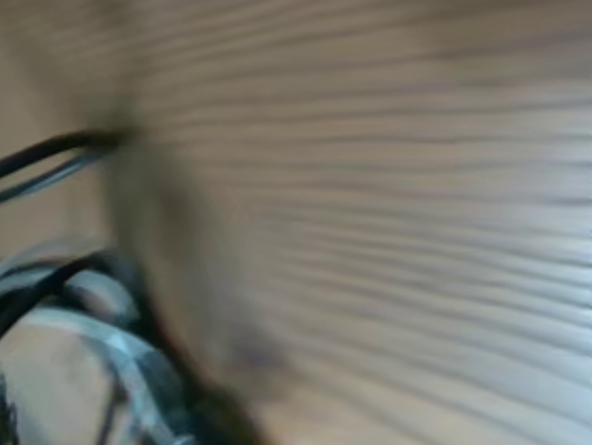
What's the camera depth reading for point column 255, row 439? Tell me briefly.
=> Depth: 9.2 inches.
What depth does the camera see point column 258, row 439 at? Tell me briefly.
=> Close to 9.1 inches.
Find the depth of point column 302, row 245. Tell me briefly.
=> Estimated at 6.7 inches.
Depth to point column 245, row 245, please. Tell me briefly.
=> Roughly 7.5 inches.
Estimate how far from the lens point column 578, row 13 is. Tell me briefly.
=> Maybe 3.8 inches.
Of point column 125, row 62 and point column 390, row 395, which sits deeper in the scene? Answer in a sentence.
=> I think point column 125, row 62.
